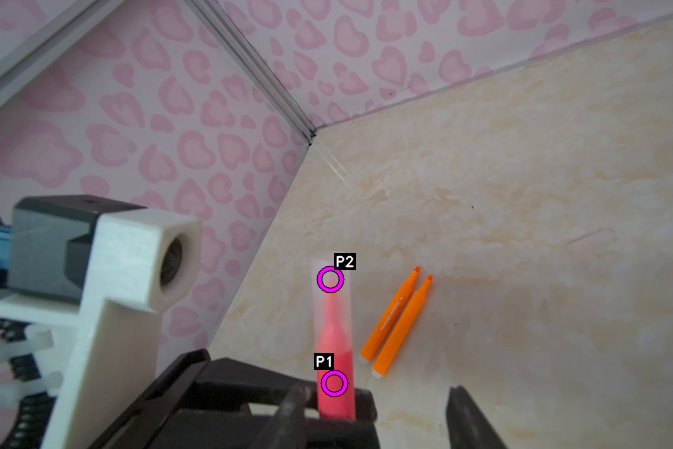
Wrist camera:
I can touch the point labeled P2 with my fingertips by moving 0.02 m to the left, 0.02 m up and 0.04 m forward.
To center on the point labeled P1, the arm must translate left.
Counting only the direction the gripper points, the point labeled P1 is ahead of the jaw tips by 0.02 m.
